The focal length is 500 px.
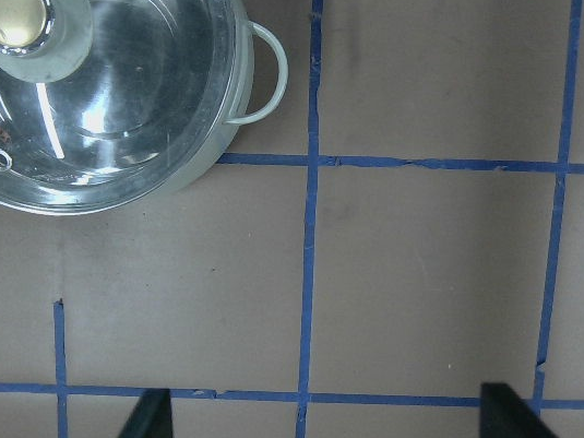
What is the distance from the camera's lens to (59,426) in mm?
521

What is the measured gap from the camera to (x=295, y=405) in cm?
51.8

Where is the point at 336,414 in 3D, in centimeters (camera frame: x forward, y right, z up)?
(51.9, 4.6, -20.0)

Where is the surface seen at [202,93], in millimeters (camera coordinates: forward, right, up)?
(381, -68, 95)

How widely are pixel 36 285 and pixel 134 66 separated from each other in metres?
0.248

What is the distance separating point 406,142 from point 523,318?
0.695ft

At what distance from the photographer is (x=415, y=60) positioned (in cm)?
46.7

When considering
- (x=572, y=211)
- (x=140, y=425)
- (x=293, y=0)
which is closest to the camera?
(x=140, y=425)

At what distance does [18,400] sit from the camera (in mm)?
517

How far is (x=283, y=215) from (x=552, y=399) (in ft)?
1.094

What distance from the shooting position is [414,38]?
465 mm

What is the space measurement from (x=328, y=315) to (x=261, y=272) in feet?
0.258

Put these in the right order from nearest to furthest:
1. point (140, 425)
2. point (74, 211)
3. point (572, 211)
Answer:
point (140, 425)
point (74, 211)
point (572, 211)

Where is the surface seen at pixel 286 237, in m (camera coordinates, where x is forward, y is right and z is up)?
(0.492, -0.005, -0.018)

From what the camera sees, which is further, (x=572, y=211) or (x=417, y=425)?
(x=417, y=425)

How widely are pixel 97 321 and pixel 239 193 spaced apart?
192 mm

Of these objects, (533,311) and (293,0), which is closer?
(293,0)

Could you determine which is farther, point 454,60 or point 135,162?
point 454,60

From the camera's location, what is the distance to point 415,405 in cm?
51.8

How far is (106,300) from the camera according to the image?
50.1 cm

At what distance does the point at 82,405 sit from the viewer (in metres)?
0.518

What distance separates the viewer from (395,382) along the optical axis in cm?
51.4

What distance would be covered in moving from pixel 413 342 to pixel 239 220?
0.695ft
